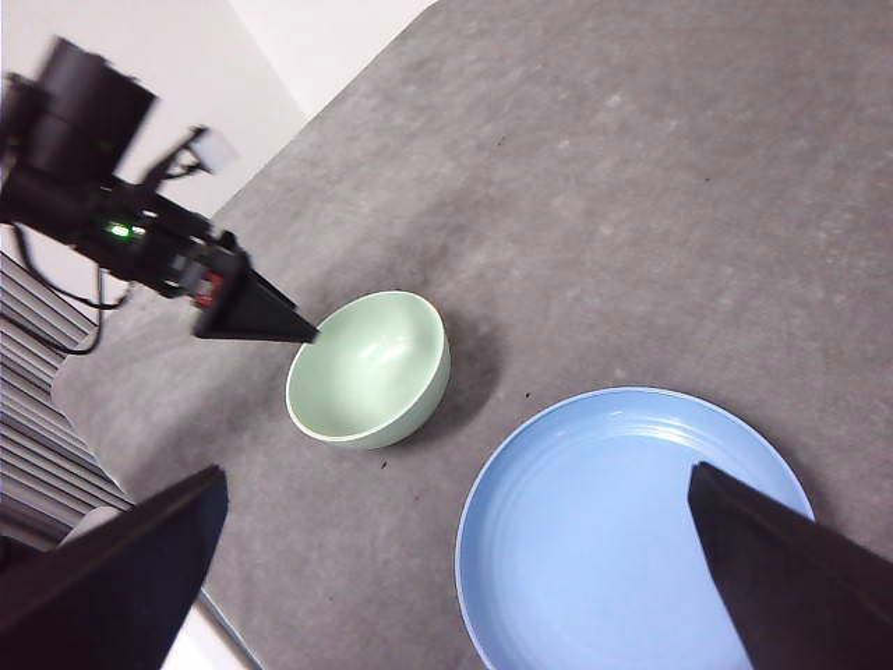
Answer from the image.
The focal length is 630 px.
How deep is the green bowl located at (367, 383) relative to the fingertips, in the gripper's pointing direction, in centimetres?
The forward offset of the green bowl located at (367, 383) from the gripper's fingertips along the gripper's axis is 38 centimetres.
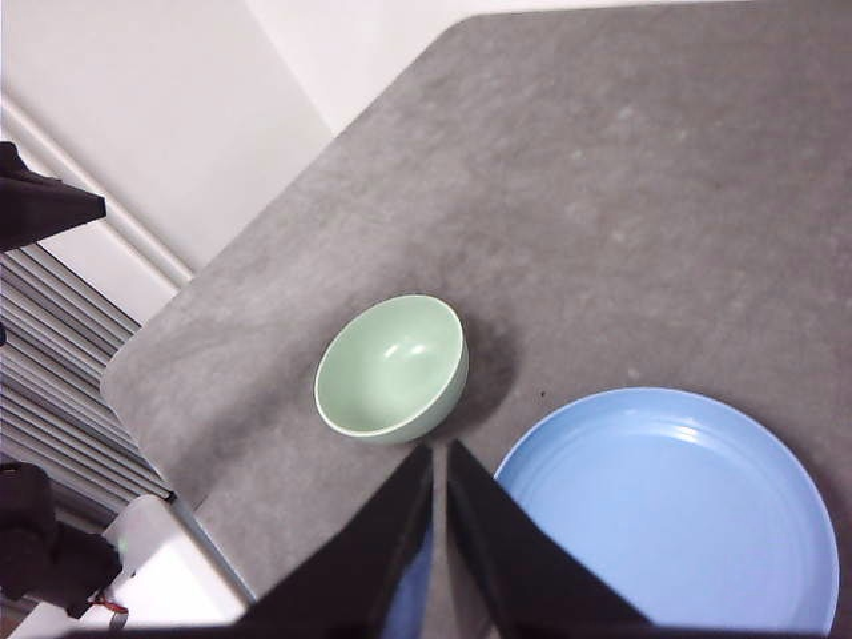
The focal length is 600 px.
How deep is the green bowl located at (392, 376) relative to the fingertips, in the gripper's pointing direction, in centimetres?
The forward offset of the green bowl located at (392, 376) from the gripper's fingertips along the gripper's axis is 38 centimetres.
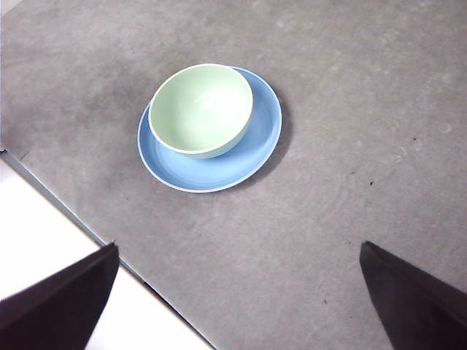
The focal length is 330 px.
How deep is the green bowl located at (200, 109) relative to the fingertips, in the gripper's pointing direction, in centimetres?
The forward offset of the green bowl located at (200, 109) from the gripper's fingertips along the gripper's axis is 37 centimetres.
